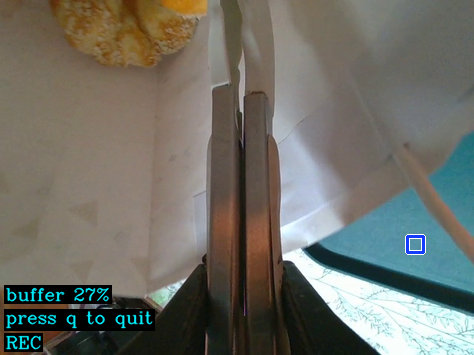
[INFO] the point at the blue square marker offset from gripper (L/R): right 119 mm
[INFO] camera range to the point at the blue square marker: 196 mm
